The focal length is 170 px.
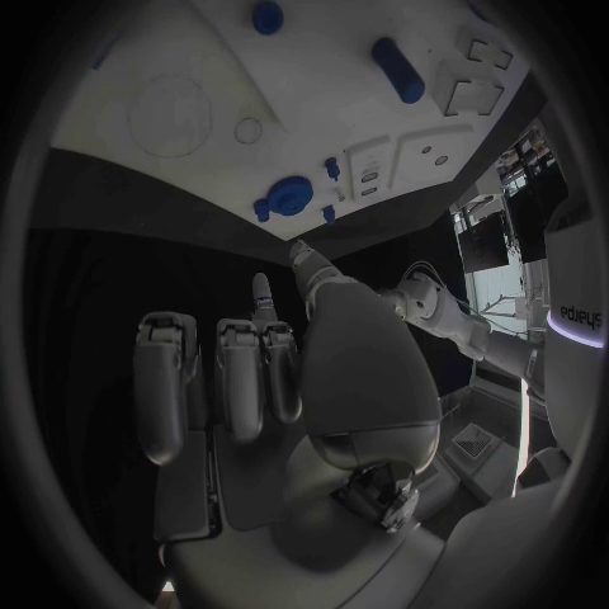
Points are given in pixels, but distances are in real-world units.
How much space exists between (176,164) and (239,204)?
98mm

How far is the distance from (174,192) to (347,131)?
0.185 m

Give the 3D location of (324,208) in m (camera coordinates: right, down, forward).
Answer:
(0.040, -0.133, 0.277)

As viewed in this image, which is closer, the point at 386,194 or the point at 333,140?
the point at 333,140

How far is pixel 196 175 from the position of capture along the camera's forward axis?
0.128 metres

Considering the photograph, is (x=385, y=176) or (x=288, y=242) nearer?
(x=385, y=176)

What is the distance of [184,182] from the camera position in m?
0.128

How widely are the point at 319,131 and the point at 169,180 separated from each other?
0.148 meters

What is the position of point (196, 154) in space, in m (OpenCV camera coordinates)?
(-0.090, -0.103, 0.107)

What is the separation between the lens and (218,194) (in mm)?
168

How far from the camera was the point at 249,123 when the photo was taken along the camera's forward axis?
0.102 m

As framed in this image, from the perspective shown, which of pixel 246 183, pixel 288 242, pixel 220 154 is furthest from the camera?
pixel 288 242

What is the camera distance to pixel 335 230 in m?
0.404

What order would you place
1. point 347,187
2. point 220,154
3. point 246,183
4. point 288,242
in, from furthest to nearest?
point 288,242 > point 347,187 > point 246,183 > point 220,154

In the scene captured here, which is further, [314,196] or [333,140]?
[314,196]

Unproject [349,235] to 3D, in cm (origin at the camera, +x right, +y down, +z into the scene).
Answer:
(14.1, -15.9, 46.7)

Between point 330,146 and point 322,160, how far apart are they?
0.020 meters

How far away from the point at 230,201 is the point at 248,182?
35 mm

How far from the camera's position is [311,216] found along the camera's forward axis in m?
0.296

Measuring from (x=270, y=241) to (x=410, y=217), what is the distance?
410 millimetres

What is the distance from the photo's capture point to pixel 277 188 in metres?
0.185

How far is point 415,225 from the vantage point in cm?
50.5

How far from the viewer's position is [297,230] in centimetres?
33.9
